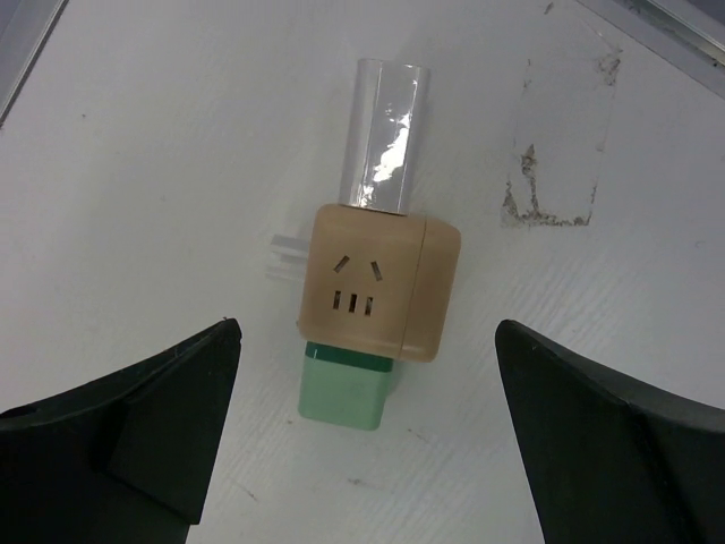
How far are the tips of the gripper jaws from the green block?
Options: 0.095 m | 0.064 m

0.064 m

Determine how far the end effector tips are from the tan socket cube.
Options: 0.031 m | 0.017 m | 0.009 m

0.031 m

